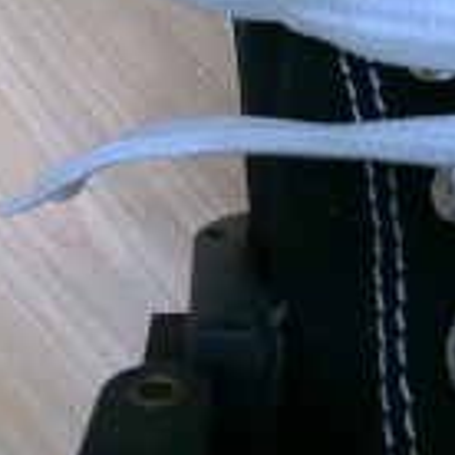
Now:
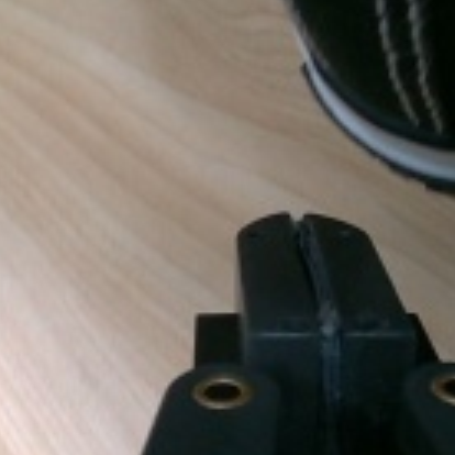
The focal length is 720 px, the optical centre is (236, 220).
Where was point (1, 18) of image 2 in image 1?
out of view
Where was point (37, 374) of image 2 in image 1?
out of view
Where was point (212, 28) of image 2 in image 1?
out of view
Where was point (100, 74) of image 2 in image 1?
out of view
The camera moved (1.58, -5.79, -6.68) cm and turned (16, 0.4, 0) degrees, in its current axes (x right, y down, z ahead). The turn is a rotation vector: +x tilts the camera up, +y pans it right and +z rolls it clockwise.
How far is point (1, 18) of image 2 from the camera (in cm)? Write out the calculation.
In image 1: out of view, so can't triangulate
Depth by eye ≈ 25.8 cm
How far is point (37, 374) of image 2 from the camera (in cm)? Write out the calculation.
In image 1: out of view, so can't triangulate
Depth by eye ≈ 21.5 cm
